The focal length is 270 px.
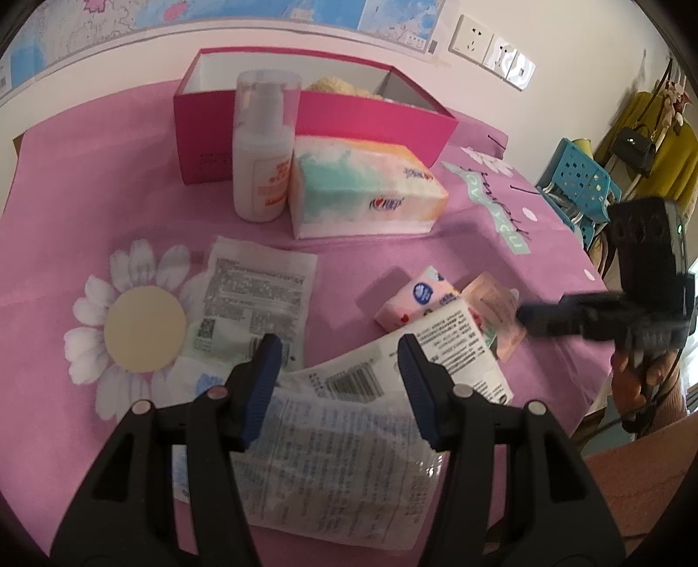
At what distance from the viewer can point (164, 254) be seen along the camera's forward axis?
0.530 feet

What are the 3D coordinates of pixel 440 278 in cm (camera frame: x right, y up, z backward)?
(7.2, -0.3, -18.0)

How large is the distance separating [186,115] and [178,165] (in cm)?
8.4

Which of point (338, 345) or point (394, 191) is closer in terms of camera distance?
point (338, 345)

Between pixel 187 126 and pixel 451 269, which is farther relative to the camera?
pixel 451 269

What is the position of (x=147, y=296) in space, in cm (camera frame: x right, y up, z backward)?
(-12.7, -1.5, -14.5)

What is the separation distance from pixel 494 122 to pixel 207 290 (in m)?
0.674

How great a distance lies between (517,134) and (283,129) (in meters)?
0.684

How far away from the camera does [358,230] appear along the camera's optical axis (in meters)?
0.210

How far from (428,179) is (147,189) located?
0.256m

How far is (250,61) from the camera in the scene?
253 mm

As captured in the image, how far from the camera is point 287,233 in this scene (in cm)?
20.4

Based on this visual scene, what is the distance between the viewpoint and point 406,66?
0.351 m

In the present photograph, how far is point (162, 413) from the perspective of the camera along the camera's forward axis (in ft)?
0.205

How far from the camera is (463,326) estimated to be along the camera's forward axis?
149 millimetres

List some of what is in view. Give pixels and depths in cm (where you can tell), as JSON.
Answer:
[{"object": "upright pump bottle", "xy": [264, 148], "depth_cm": 15.8}, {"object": "large tissue pack", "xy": [367, 192], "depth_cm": 18.0}, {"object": "clear printed sachet", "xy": [332, 454]}, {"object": "pink tabletop", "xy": [87, 183]}, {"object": "pink box", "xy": [371, 118], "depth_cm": 21.7}, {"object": "white printed pack", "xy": [441, 349], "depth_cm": 14.0}]

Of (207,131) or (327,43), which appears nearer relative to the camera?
(207,131)

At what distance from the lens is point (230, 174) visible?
0.223 metres
